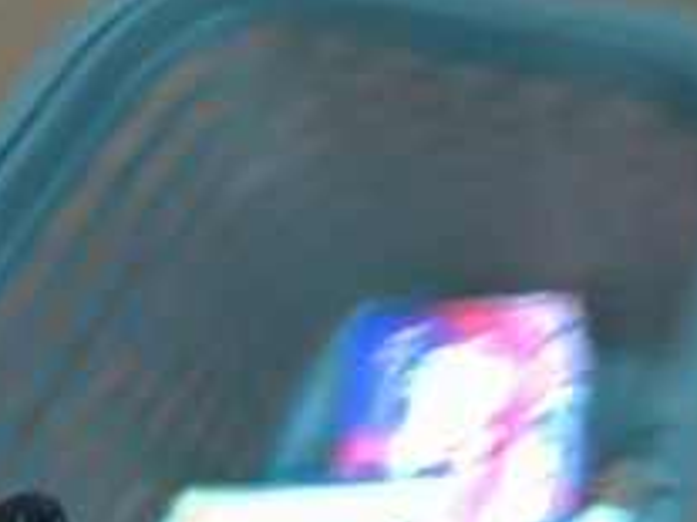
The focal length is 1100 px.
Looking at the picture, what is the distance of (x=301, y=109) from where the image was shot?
519 mm

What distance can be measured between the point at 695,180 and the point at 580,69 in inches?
2.55

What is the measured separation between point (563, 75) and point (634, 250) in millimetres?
119

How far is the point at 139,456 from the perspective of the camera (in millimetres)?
542

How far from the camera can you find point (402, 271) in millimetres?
607

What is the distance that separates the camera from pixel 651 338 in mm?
566

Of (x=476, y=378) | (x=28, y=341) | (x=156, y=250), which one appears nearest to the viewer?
(x=28, y=341)

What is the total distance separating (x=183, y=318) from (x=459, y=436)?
0.140 m

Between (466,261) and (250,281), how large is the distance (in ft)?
0.366

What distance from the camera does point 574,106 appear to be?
0.442m

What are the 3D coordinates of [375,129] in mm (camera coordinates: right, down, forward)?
(14, -61, 521)

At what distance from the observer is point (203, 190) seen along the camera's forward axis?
0.518 meters

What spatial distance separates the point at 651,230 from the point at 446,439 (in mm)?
147

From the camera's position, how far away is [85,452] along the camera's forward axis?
51.4 cm

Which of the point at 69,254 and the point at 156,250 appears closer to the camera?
the point at 69,254

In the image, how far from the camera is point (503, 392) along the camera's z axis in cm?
54.9

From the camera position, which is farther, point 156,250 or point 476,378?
point 476,378

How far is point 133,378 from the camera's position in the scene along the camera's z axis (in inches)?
20.63

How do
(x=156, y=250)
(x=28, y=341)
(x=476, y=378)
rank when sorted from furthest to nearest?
(x=476, y=378)
(x=156, y=250)
(x=28, y=341)

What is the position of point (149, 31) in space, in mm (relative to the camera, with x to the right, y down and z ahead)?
(-77, -93, 468)

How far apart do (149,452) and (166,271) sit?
0.088 m

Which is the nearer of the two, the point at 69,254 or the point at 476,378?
the point at 69,254

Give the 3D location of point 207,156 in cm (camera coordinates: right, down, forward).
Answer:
(-5.9, -4.7, 51.1)
